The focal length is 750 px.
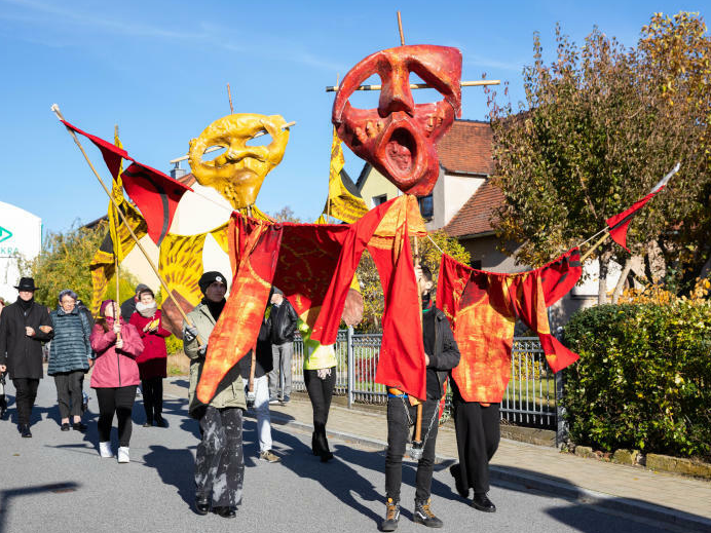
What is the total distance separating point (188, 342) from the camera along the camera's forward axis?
6.42 meters

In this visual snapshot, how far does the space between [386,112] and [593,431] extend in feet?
14.4

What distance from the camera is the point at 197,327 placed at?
6.50 meters

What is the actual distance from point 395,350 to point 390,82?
2.47 metres

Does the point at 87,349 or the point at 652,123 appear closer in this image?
the point at 87,349

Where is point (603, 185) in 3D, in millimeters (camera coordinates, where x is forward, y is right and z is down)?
(16195, 5375, -1758)

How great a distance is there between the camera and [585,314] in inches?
345

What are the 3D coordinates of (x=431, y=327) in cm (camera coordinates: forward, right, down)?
(618, 62, 50)

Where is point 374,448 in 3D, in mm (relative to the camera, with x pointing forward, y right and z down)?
(9667, 245, 2342)

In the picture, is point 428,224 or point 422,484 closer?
point 422,484

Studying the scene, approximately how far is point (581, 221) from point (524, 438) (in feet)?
28.3

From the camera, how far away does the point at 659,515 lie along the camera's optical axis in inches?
237

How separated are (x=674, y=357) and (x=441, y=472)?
8.96ft

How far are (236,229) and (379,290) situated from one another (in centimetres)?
1543

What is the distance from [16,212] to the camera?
253 ft

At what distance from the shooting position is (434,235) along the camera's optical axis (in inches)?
928

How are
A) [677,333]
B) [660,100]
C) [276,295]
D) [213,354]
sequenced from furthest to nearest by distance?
[660,100]
[276,295]
[677,333]
[213,354]

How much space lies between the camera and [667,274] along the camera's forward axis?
68.8 feet

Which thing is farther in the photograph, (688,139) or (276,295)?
(688,139)

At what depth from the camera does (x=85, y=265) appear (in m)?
35.5

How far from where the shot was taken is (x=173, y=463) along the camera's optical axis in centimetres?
845

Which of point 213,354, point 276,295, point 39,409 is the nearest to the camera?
point 213,354

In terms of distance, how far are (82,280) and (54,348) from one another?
25.5m
